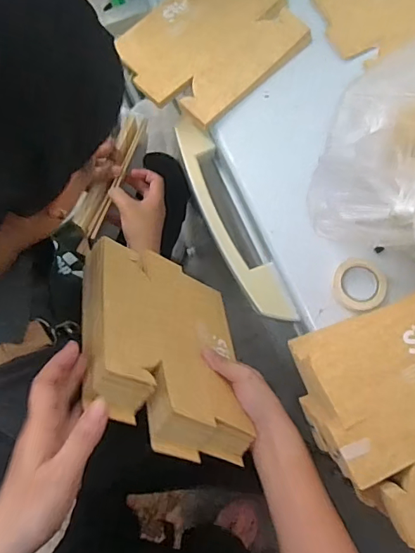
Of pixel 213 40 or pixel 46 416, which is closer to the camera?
pixel 46 416

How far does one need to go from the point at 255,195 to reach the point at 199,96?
0.494 ft

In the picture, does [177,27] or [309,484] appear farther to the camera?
[177,27]

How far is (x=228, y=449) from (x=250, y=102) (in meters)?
0.438

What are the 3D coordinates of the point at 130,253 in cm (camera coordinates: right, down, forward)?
(-9.1, -2.7, 54.3)

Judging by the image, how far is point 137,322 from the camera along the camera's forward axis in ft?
1.542

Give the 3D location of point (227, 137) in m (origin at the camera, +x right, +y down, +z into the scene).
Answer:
(0.025, -0.183, 0.619)

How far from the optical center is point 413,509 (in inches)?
16.31

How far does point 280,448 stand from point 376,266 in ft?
0.799

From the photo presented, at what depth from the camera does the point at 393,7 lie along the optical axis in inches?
24.89

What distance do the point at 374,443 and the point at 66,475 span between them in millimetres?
271

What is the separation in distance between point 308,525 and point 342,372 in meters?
0.134

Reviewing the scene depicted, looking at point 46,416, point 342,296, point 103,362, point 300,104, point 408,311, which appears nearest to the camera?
point 46,416

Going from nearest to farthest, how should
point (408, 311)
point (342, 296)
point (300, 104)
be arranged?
point (408, 311)
point (342, 296)
point (300, 104)

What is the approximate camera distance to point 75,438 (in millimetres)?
303

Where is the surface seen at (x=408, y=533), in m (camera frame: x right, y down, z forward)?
(0.173, 0.222, 0.410)

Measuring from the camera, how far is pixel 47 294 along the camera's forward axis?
1.495 ft

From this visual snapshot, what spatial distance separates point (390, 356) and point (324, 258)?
156 mm

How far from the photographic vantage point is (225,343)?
549mm

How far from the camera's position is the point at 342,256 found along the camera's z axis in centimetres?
56.2

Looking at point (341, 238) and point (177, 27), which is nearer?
point (341, 238)

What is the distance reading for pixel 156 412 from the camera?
40.9 centimetres

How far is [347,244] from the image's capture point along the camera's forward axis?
56.3 centimetres
